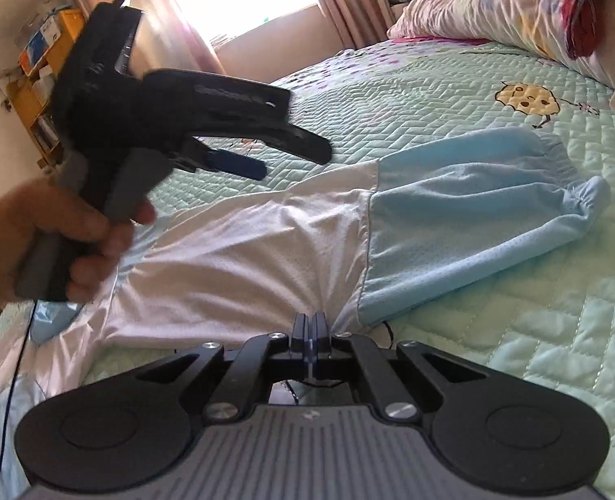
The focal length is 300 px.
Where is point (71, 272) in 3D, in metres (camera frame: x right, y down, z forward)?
(-0.130, 0.013, 0.131)

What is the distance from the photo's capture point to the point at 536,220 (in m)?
0.129

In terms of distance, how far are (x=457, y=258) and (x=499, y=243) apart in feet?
0.081

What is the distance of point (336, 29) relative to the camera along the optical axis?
169.8cm

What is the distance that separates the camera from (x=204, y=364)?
0.250ft

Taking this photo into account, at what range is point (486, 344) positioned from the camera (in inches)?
4.12

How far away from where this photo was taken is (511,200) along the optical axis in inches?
5.48

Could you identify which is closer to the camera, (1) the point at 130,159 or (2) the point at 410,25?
(1) the point at 130,159

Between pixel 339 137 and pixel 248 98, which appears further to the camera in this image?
pixel 339 137

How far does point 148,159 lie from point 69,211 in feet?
0.166

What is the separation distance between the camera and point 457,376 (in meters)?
0.070

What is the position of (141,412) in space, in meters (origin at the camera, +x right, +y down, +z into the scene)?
(-0.035, 0.034, 0.051)

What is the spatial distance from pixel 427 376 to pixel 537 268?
0.095m

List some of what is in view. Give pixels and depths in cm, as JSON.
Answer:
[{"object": "garment", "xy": [304, 245], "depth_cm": 18.7}, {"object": "quilt", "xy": [537, 343], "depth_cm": 9.2}]

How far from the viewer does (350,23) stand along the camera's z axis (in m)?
1.628

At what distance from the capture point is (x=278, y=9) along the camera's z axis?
178.7 centimetres

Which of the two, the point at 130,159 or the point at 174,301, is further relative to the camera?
the point at 174,301

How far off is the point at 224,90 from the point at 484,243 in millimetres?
147
